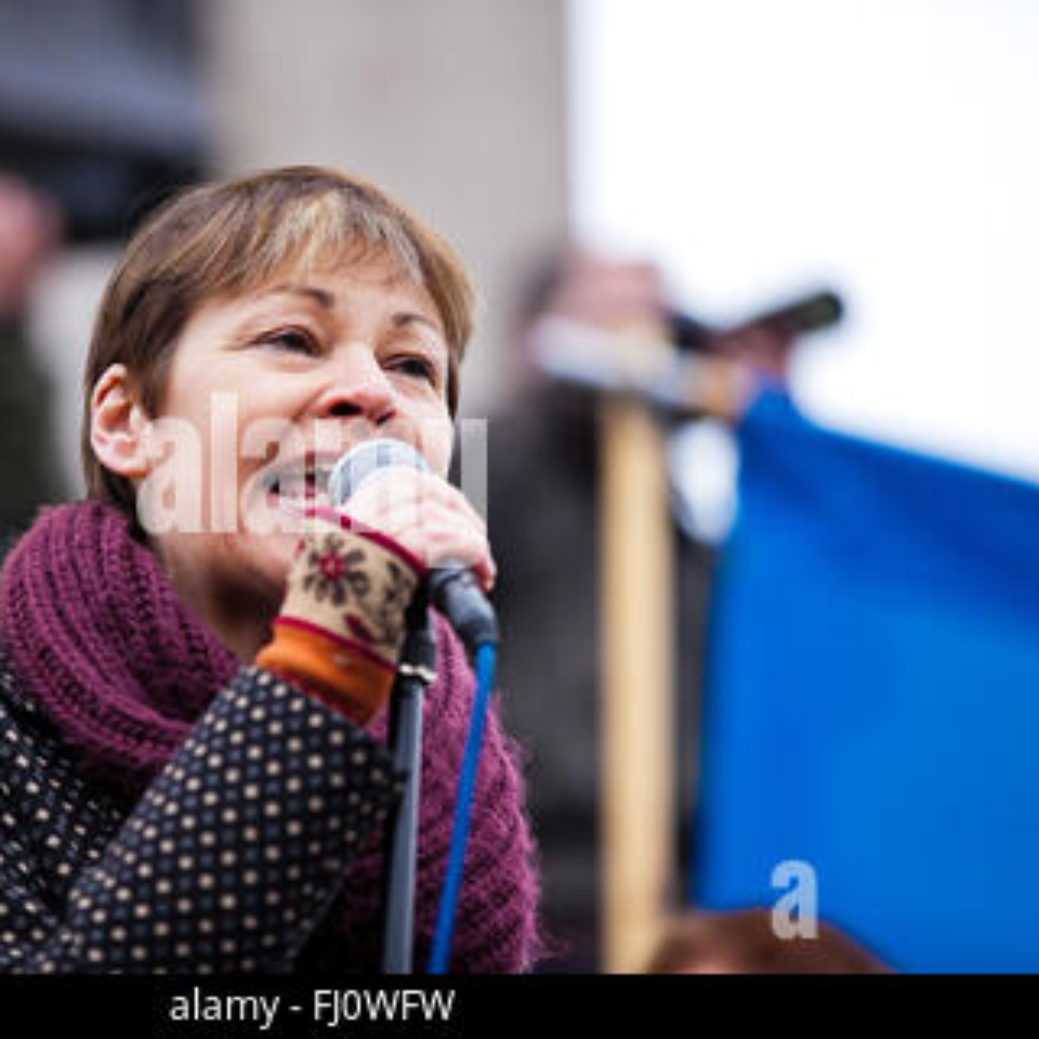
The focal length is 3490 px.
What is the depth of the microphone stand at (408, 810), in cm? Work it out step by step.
Edges: (420, 594), (390, 973)
Physical span ≈ 27.2 cm
Span in the image = √((420 − 390)² + (973 − 594)²) = 380 px
Depth = focal length × physical span ÷ span in the image = 3490 × 27.2 ÷ 380 = 249.8 cm
